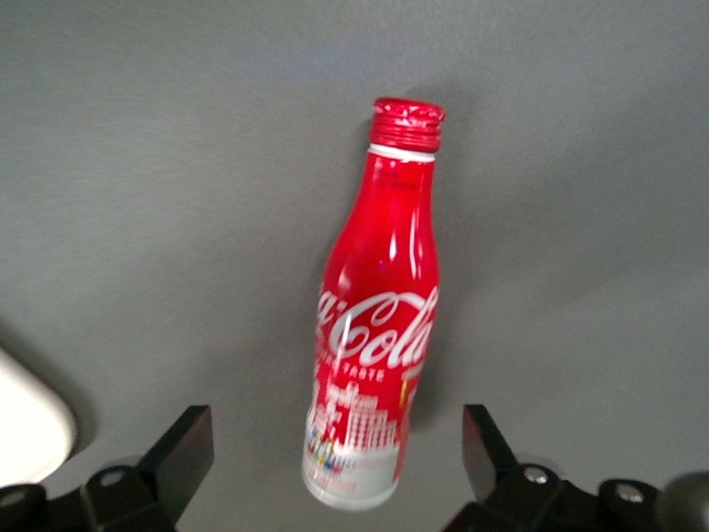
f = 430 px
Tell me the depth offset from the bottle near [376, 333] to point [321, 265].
approx. 3.6 cm
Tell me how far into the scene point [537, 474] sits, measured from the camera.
approx. 9.5 cm
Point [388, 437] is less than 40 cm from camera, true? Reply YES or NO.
YES
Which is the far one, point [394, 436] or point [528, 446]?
point [528, 446]
